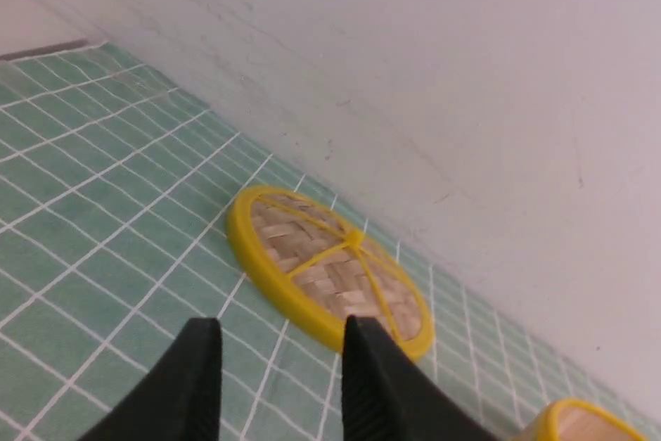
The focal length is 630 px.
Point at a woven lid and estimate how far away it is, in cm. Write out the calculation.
Location: (332, 262)
Endpoints: (247, 207), (423, 327)
Apparent size = sqrt((423 - 247)**2 + (327 - 207)**2) = 213 px
Actual size ~ 19.7 cm
Distance = focal length * actual size / apparent size = 630 * 19.7 / 213 = 58.3 cm
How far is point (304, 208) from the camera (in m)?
0.63
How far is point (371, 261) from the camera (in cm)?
60.5
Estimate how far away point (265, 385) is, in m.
0.42
